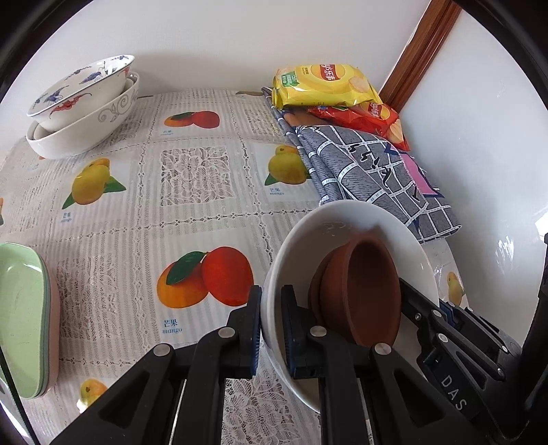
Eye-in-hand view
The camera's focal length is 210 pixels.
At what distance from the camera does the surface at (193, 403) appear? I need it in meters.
~0.043 meters

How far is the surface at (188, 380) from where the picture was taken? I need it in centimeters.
~5.1 centimeters

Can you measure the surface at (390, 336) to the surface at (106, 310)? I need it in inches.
~8.4 inches

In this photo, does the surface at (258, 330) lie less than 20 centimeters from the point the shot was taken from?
yes

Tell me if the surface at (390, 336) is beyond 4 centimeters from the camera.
yes

